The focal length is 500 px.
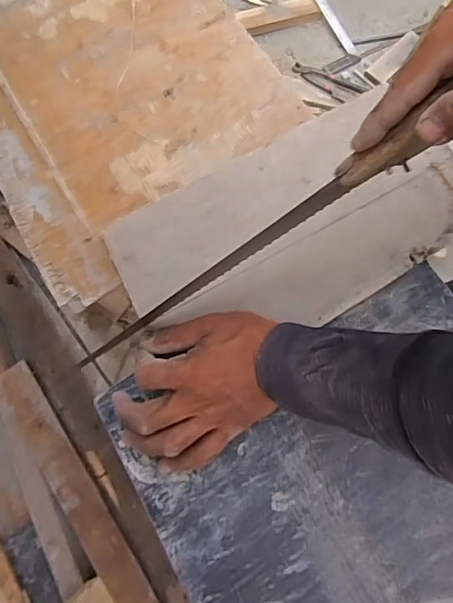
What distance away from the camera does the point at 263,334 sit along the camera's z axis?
441 mm

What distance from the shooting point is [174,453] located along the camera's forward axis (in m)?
0.453

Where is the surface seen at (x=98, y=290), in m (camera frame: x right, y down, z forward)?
(-0.126, -0.017, 0.514)

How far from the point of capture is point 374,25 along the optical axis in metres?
1.237

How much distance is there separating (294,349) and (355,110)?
25.9 centimetres

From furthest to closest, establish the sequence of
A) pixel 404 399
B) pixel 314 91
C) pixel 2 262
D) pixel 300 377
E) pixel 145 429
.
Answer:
pixel 314 91
pixel 2 262
pixel 145 429
pixel 300 377
pixel 404 399

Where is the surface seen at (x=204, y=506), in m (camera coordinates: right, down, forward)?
(-0.018, 0.163, 0.490)

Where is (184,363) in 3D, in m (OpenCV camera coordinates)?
(-0.033, 0.043, 0.440)

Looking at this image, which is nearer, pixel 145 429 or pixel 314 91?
pixel 145 429

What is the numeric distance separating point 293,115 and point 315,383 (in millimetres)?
283

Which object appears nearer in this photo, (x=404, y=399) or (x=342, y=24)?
(x=404, y=399)

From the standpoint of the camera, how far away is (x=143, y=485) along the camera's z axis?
492 millimetres

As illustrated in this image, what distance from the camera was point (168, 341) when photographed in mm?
470

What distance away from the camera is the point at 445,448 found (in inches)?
12.78

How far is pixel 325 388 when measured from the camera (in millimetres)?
392

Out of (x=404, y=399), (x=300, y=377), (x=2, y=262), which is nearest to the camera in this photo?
(x=404, y=399)

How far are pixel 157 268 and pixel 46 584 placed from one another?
720 mm

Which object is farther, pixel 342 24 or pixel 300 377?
pixel 342 24

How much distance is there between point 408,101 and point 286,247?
0.222m

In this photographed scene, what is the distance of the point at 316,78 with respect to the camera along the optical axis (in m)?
1.196

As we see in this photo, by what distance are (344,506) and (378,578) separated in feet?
0.188

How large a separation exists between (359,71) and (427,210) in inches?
34.99

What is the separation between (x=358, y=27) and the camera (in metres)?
1.234
